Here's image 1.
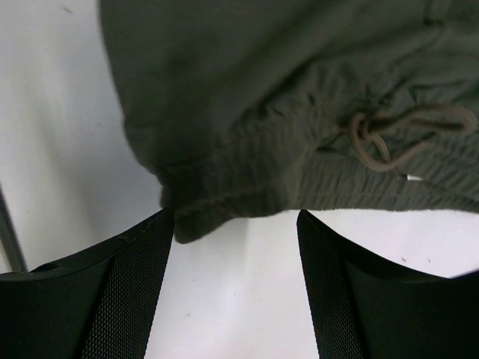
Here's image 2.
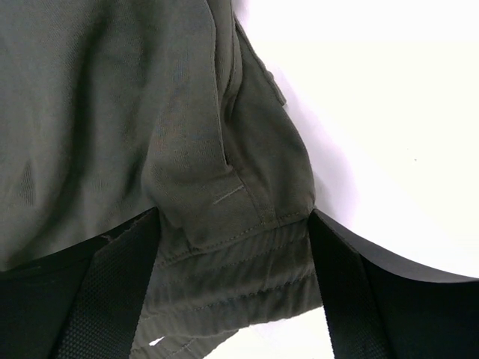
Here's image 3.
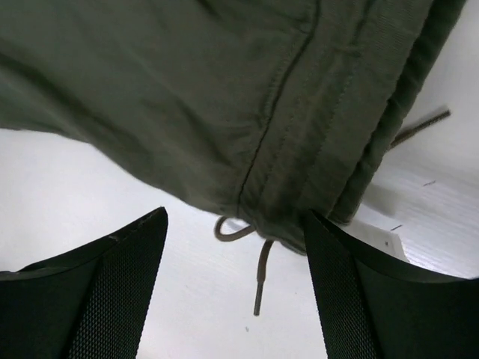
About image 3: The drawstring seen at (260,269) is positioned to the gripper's right.
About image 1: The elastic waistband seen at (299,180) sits 0.21 m from the camera.
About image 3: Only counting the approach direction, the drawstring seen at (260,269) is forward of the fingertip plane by 0.02 m.
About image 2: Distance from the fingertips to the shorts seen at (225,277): 0.03 m.
